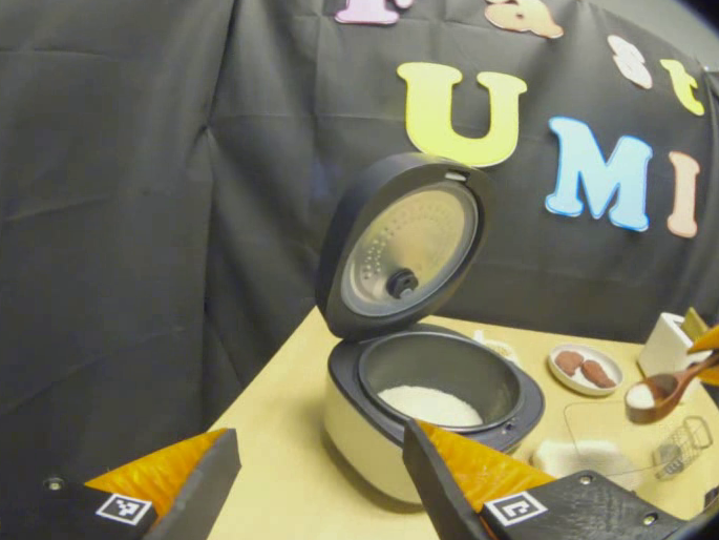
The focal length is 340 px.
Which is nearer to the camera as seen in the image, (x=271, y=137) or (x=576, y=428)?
(x=576, y=428)

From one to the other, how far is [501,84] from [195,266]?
1066mm

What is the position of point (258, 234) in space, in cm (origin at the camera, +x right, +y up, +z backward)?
(-30.2, 12.3, -97.5)

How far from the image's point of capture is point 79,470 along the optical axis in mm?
468

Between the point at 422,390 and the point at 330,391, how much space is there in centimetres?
17.5

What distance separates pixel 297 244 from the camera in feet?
3.197

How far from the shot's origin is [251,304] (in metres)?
1.050

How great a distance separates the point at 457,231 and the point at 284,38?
34.80 inches

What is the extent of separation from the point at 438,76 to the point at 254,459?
3.478ft

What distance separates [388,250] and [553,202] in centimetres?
69.5

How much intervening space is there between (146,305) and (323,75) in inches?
34.33

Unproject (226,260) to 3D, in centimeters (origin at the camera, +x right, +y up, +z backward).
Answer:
(-41.8, 3.8, -99.8)

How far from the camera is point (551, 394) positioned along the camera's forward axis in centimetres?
60.9

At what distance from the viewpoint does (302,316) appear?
1.043 metres

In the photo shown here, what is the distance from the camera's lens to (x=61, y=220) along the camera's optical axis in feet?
1.582

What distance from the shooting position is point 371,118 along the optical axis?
2.753ft

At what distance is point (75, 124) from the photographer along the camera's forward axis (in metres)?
0.455

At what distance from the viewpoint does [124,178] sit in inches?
24.43

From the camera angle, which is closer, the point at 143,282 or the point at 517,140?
the point at 143,282

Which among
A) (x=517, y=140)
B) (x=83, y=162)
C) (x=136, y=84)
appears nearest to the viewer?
(x=83, y=162)

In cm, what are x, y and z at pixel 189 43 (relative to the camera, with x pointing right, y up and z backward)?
(-46.5, 76.7, -67.2)

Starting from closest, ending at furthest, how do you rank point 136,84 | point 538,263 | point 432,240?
point 432,240
point 136,84
point 538,263

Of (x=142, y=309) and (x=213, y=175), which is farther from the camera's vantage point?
(x=213, y=175)
